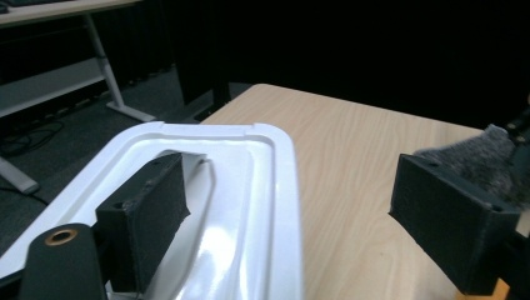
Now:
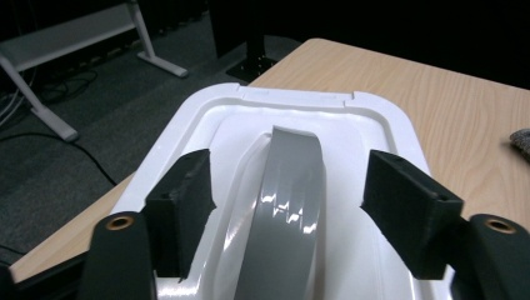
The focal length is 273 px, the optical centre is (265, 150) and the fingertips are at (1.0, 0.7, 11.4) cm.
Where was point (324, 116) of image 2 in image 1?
[228, 144]
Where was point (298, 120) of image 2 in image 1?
[207, 148]
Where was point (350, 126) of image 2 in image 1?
[247, 150]
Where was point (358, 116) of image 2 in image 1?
[255, 142]
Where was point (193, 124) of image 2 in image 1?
[118, 155]
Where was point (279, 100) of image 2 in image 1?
[194, 133]
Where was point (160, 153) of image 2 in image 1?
[78, 184]
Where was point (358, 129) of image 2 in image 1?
[253, 152]
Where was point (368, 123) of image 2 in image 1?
[262, 147]
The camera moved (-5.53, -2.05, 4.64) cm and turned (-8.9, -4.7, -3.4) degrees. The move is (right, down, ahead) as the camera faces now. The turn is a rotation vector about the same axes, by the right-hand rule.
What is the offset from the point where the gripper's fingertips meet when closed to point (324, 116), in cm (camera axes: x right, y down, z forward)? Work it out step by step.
Same point in image 1: (228, 144)
Lens distortion: small
Corrected for the turn = (228, 144) rotated by (8.9, 4.7, 3.4) degrees = (252, 100)
Disparity in x = 252 - 324 = -72 px
Pixels from centre = 252 - 265 = -13 px
Depth = (focal length * move right - pixels from centre * move ahead) / disparity = (273 * (-5.53) - (-13) * 4.64) / (-72) = (-1509.69 - (-60.32)) / (-72) = -1449.37 / (-72) = 20.1 cm
Right of the camera = (x - centre x) * depth / focal length = (324 - 265) * 20.1 / 273 = 4.3 cm
Down from the camera = (y - centre y) * depth / focal length = (116 - 150) * 20.1 / 273 = -2.5 cm
From the fingertips = (right, down, depth) - fingertips = (4.3, -2.5, 20.1) - (1.0, 0.7, 11.4) = (3.3, -3.2, 8.7) cm
Between the fingers? no
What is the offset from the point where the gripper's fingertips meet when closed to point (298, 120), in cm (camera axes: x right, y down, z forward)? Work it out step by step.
Same point in image 1: (207, 148)
Lens distortion: small
Corrected for the turn = (207, 148) rotated by (8.9, 4.7, 3.4) degrees = (231, 103)
Disparity in x = 231 - 298 = -67 px
Pixels from centre = 231 - 265 = -34 px
Depth = (focal length * move right - pixels from centre * move ahead) / disparity = (273 * (-5.53) - (-34) * 4.64) / (-67) = (-1509.69 - (-157.76)) / (-67) = -1351.93 / (-67) = 20.2 cm
Right of the camera = (x - centre x) * depth / focal length = (298 - 265) * 20.2 / 273 = 2.4 cm
Down from the camera = (y - centre y) * depth / focal length = (120 - 150) * 20.2 / 273 = -2.2 cm
From the fingertips = (right, down, depth) - fingertips = (2.4, -2.2, 20.2) - (1.0, 0.7, 11.4) = (1.4, -2.9, 8.8) cm
Between the fingers? no
